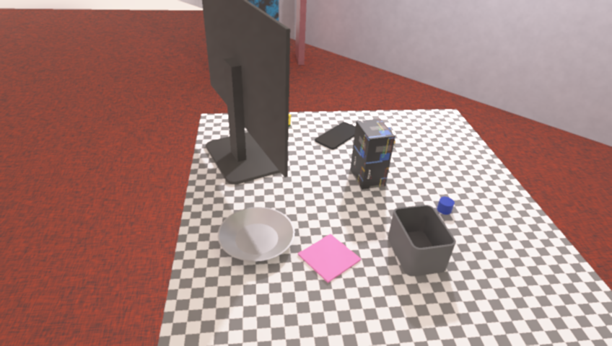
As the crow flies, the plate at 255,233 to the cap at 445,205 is 45.2 cm.
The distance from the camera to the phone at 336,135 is 125.7 cm.
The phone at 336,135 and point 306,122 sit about 13.1 cm from each other.
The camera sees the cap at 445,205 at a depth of 98.2 cm.
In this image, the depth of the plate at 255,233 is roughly 91.4 cm.
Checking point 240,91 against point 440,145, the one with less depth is point 240,91.
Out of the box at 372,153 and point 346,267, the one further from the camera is the box at 372,153.
